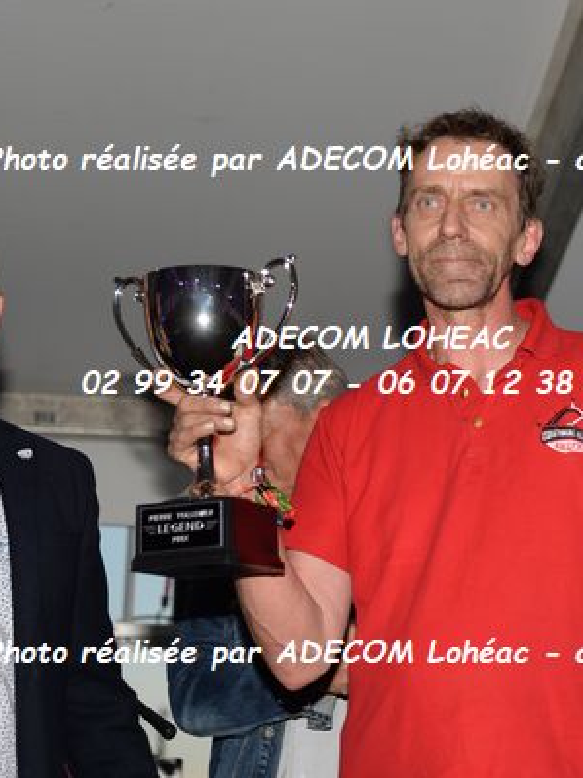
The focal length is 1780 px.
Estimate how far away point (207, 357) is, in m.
1.917
